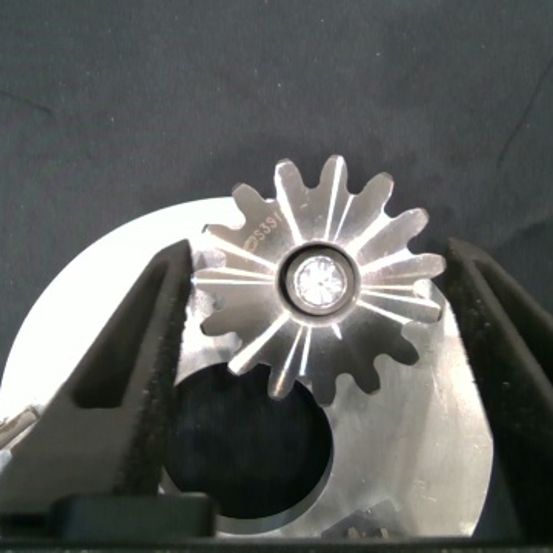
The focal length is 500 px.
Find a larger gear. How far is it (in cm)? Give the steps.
Location: (321, 280)
Opposite edges: (194, 281), (429, 281)
Span in pixels = 429 - 194 = 235 px
True span: about 5.0 cm
Depth = focal length * true span / span in pixels = 500 * 5.0 / 235 = 10.6 cm
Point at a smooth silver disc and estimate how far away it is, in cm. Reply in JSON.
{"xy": [82, 323], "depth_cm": 12.8}
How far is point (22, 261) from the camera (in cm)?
14.0
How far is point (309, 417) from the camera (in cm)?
13.7
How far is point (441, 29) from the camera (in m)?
0.130
